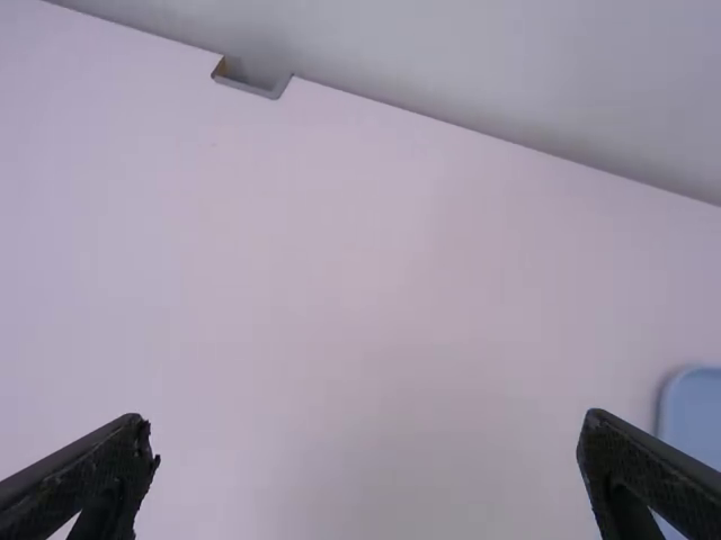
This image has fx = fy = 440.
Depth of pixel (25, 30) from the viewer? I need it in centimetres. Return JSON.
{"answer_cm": 38.7}
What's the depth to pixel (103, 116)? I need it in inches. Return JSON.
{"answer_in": 13.9}
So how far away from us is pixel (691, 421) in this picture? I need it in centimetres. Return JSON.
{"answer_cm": 27.0}
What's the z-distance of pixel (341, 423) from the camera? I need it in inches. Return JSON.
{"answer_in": 10.4}
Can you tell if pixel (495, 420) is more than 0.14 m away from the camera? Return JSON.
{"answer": true}
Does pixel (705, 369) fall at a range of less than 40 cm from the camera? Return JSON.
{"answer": true}
